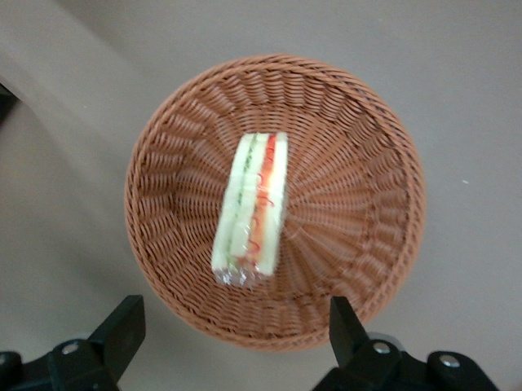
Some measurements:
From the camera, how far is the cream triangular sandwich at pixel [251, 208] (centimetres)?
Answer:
about 26.7 centimetres
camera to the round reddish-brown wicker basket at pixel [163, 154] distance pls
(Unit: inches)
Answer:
about 12.9 inches
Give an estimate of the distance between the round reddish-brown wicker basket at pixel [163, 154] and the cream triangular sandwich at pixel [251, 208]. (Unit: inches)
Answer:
about 4.9 inches
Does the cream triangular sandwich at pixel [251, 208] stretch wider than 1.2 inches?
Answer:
yes
